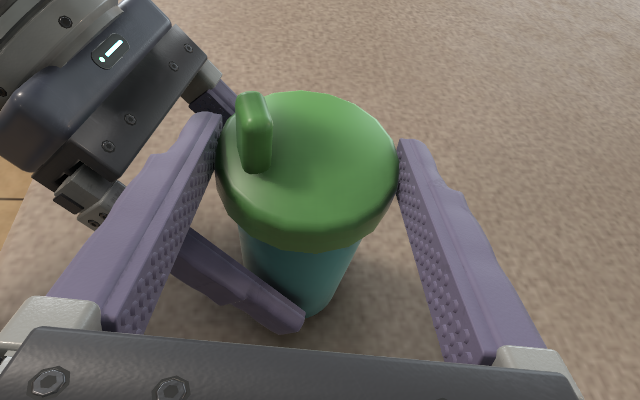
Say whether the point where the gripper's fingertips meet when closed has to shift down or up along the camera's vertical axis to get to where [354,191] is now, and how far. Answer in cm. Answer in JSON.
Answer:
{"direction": "down", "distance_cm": 1.9}

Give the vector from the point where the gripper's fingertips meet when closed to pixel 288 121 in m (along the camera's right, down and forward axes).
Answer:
(-0.008, -0.008, -0.010)

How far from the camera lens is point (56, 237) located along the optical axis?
0.249 m

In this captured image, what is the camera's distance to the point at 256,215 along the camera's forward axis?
13.8cm

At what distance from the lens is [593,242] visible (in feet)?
0.994

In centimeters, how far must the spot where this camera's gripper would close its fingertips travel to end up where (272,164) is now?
2.7

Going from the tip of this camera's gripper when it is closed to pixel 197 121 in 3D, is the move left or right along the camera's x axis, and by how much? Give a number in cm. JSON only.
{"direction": "left", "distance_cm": 3.9}

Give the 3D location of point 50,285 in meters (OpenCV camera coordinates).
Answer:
(-0.147, 0.047, 0.230)

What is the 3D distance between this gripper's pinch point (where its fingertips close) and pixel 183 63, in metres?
0.070

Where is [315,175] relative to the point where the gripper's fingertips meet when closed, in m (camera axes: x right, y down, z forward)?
(0.003, 0.013, -0.023)

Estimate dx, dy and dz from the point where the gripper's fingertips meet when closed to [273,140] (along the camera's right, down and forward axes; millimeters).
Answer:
(-13, 0, -16)

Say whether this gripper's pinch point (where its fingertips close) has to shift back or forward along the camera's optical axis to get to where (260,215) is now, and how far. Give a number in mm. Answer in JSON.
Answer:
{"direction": "back", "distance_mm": 29}

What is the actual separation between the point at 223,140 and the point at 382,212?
0.063 metres

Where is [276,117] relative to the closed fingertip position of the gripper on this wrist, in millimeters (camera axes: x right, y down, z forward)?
(-12, -9, -8)

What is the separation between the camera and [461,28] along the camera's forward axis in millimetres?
480

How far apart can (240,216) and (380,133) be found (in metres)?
0.063

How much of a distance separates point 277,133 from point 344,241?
0.046 m

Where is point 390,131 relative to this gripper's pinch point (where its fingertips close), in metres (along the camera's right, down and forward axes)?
(0.063, -0.035, 0.183)

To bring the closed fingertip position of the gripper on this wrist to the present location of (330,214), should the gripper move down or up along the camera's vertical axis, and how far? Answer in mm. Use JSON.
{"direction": "down", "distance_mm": 26}

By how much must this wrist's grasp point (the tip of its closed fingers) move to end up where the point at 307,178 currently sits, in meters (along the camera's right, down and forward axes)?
(0.000, 0.014, -0.024)
